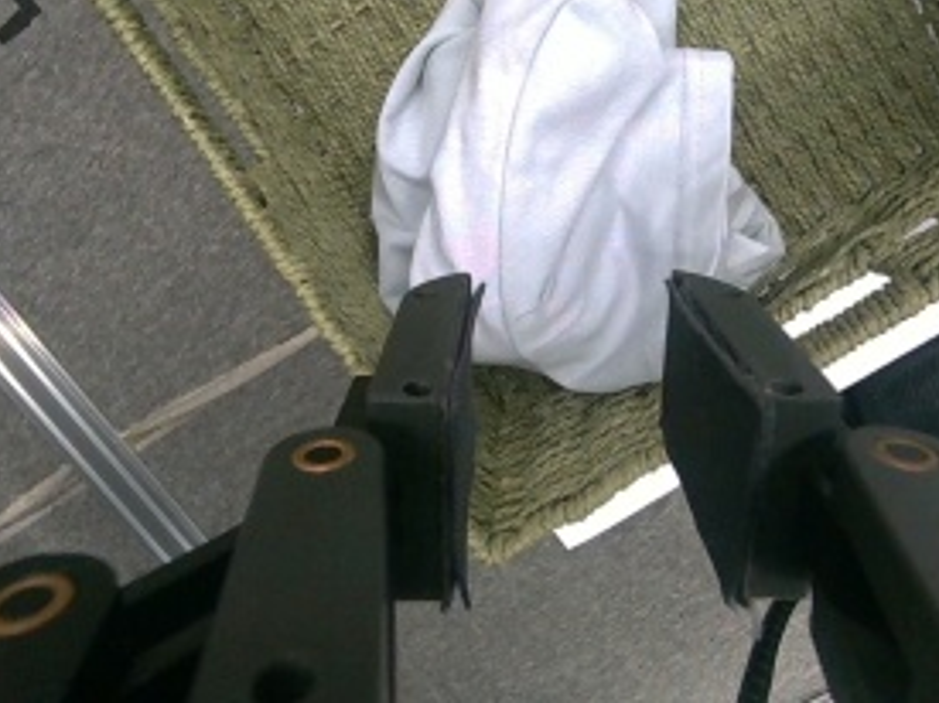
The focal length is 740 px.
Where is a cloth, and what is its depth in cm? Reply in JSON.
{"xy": [568, 138], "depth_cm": 25.0}
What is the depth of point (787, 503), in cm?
7.6
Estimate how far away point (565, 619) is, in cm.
118.5
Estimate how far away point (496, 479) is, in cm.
28.4
